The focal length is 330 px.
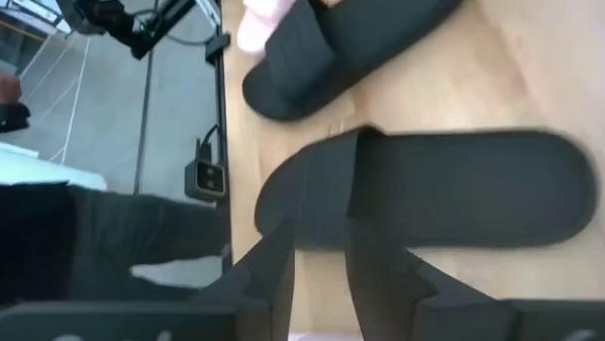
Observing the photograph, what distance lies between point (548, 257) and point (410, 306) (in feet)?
0.718

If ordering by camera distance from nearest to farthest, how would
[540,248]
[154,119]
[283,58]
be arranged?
[540,248] → [283,58] → [154,119]

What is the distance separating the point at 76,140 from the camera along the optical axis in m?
3.410

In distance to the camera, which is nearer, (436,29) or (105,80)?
(436,29)

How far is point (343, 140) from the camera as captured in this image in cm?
26.9

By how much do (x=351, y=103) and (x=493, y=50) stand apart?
135 mm

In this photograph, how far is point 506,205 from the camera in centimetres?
22.5

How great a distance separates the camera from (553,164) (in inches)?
8.52

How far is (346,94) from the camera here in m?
0.363

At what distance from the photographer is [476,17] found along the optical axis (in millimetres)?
298

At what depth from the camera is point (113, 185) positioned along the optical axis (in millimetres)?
2585

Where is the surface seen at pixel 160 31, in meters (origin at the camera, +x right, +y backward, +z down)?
(-0.323, -0.727, -0.314)

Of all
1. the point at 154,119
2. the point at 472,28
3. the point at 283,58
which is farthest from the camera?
the point at 154,119

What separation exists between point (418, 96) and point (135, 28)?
692 millimetres

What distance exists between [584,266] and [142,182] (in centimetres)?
250.2

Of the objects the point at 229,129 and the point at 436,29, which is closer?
the point at 436,29

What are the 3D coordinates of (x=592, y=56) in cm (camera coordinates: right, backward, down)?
(20.8, -23.9, -8.2)

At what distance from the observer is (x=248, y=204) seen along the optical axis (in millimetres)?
407

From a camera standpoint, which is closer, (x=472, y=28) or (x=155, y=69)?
(x=472, y=28)

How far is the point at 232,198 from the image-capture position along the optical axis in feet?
1.406

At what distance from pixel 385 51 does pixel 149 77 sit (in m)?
2.885

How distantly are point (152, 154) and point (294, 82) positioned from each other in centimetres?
229.7

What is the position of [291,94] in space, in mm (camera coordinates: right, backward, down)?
(-12, -354, -82)
